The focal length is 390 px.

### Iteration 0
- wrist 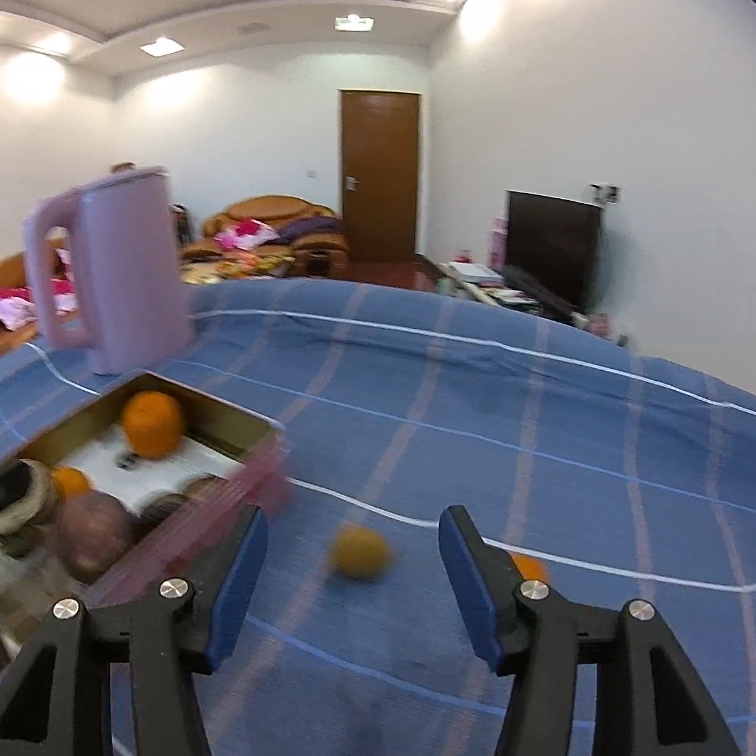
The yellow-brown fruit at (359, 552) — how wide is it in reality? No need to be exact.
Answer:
30 mm

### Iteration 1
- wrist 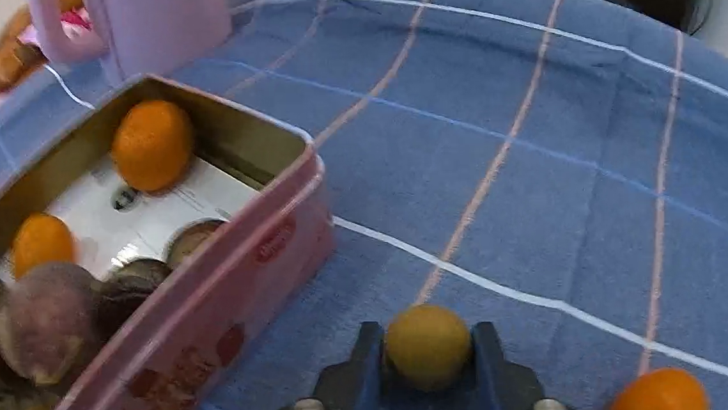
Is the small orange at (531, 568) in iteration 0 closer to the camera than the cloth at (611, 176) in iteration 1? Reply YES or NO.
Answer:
YES
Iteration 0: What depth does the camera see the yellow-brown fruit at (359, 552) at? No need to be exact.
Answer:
171 mm
